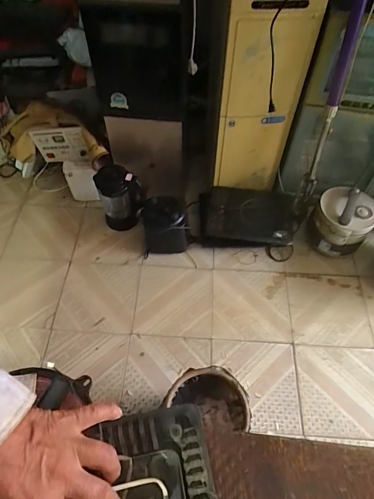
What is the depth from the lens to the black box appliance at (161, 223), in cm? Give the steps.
Opposite edges: (164, 196), (164, 254)
True span across the line of sight ≈ 23.0 cm
Apparent span = 254 - 196 = 58 px
Focal length ≈ 350 px
Depth = focal length · true span / apparent span = 350 · 23.0 / 58 = 138.8 cm
